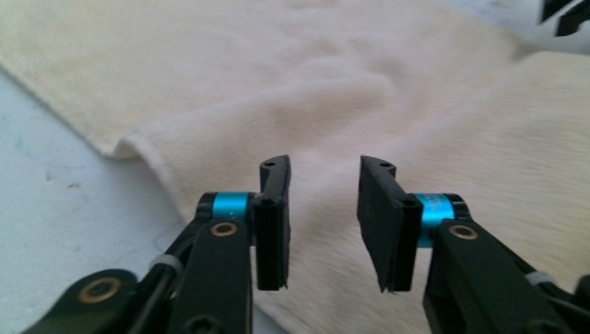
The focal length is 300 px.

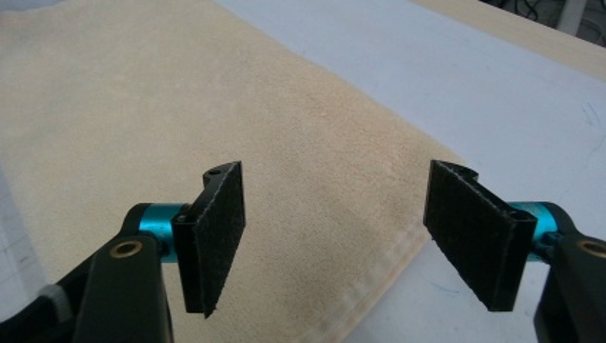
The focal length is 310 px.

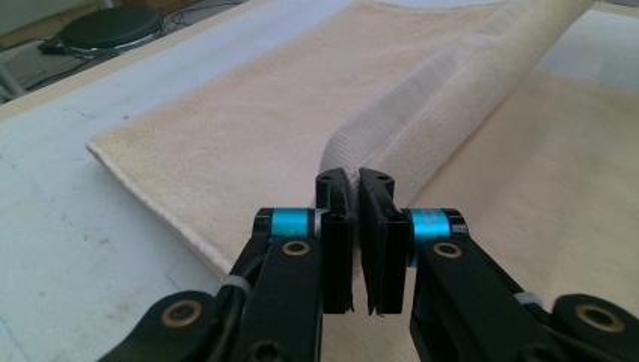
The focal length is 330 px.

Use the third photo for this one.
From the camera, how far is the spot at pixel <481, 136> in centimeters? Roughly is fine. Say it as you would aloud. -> Twenty-eight centimetres
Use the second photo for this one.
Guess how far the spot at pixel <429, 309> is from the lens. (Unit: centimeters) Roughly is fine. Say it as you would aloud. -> Fourteen centimetres
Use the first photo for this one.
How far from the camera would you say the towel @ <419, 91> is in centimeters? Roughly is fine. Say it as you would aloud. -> Twenty-four centimetres
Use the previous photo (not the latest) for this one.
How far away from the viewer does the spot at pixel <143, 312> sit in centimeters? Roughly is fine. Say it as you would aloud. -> Five centimetres
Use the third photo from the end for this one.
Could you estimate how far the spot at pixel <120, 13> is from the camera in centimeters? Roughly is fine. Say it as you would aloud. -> Twenty-four centimetres
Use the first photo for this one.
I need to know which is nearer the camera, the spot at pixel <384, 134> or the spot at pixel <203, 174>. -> The spot at pixel <203, 174>
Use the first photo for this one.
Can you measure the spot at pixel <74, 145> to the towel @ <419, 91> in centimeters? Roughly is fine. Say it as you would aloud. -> Twenty-four centimetres
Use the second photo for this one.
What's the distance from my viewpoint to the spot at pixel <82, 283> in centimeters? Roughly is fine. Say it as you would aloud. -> Six centimetres
